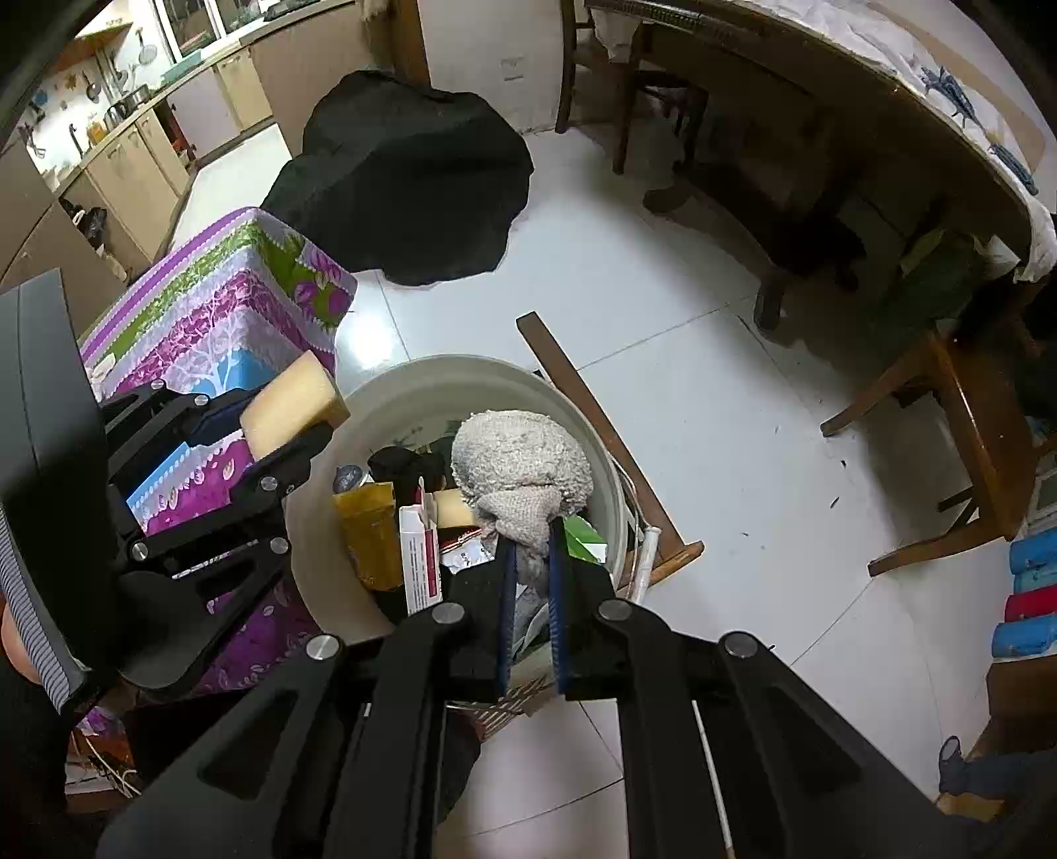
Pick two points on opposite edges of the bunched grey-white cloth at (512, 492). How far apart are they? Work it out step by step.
Real size ≈ 5.8 cm
Edges: (451, 464), (567, 518)
Size in the image = √((567 − 451)² + (518 − 464)²) = 128 px
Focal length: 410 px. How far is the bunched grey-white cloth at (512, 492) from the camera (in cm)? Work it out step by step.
Distance = focal length × real size ÷ size in the image = 410 × 5.8 ÷ 128 = 18.6 cm
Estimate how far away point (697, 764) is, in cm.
4.1
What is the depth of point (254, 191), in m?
1.320
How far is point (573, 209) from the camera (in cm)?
104.5
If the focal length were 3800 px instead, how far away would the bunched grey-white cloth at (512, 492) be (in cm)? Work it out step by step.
Distance = focal length × real size ÷ size in the image = 3800 × 5.8 ÷ 128 = 172.2 cm
